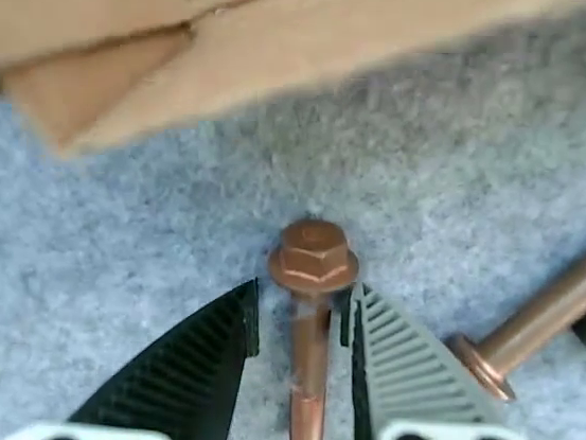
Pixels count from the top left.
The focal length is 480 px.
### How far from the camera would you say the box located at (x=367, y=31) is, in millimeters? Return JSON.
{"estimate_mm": 43}

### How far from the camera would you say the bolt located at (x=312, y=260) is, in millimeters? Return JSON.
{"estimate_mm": 99}

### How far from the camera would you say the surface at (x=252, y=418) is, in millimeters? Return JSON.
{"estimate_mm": 138}

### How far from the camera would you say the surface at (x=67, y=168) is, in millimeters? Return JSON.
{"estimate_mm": 104}

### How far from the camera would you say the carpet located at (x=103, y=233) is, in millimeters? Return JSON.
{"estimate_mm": 109}

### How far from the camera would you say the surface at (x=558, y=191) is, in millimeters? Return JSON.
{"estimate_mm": 108}

